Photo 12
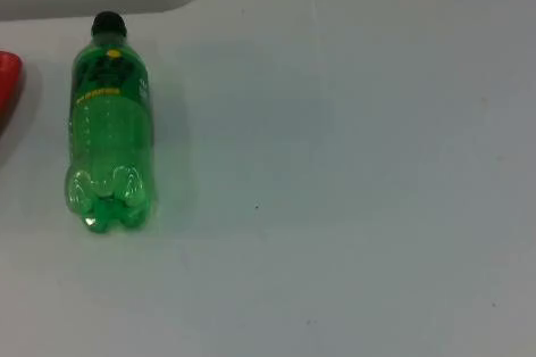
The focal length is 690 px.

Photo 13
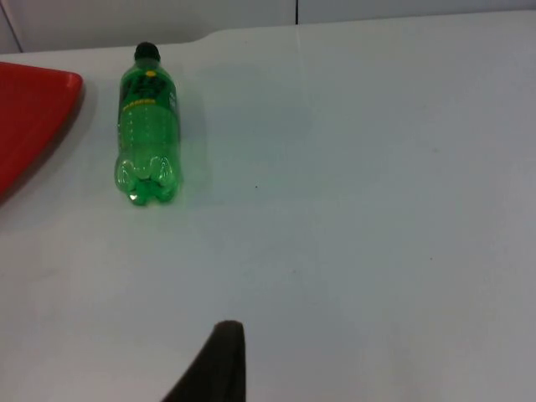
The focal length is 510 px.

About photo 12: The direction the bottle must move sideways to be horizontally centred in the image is right.
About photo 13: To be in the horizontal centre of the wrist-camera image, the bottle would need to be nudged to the right.
